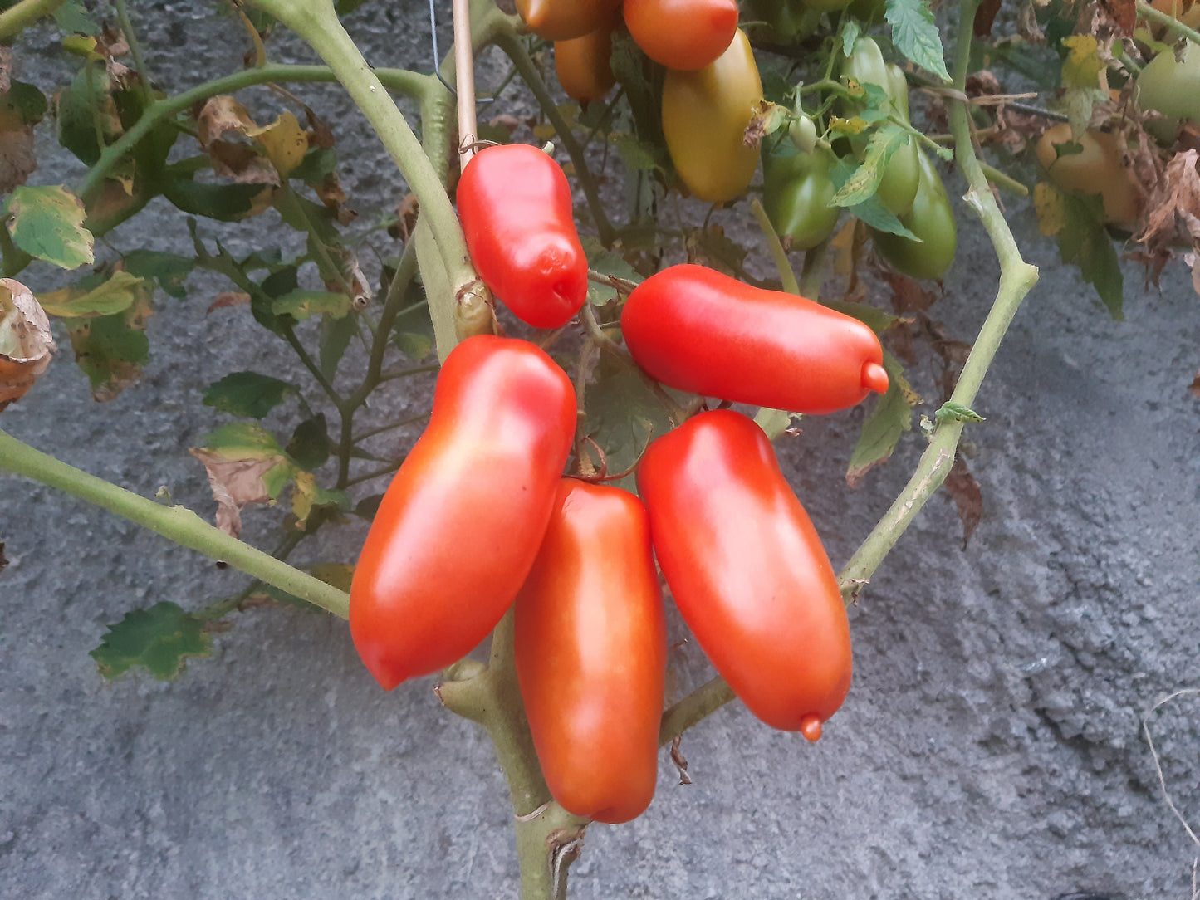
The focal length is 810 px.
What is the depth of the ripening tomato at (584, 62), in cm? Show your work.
Edge pixels: (583, 35), (583, 108)
Physical span: about 4.3 cm
Span in the image = 108 - 35 = 73 px
Distance = focal length * physical span / span in the image = 810 * 4.3 / 73 = 47.7 cm
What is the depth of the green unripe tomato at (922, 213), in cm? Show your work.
Edge pixels: (936, 169), (884, 257)
Physical span: about 6.4 cm
Span in the image = sqrt((936 - 884)^2 + (257 - 169)^2) = 102 px
Distance = focal length * physical span / span in the image = 810 * 6.4 / 102 = 50.8 cm
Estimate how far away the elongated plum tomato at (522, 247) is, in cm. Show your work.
Edge pixels: (500, 145), (545, 328)
Physical span: about 6.7 cm
Span in the image = sqrt((545 - 500)^2 + (328 - 145)^2) = 188 px
Distance = focal length * physical span / span in the image = 810 * 6.7 / 188 = 28.9 cm
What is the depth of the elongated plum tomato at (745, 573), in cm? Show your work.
Edge pixels: (661, 435), (818, 738)
Physical span: about 11.9 cm
Span in the image = sqrt((818 - 661)^2 + (738 - 435)^2) = 341 px
Distance = focal length * physical span / span in the image = 810 * 11.9 / 341 = 28.3 cm
